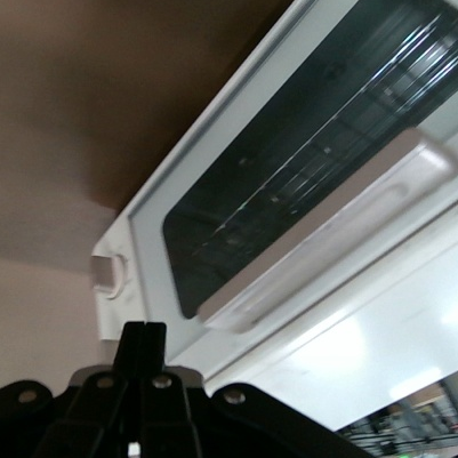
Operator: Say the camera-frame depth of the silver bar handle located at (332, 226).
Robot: about 0.179 m
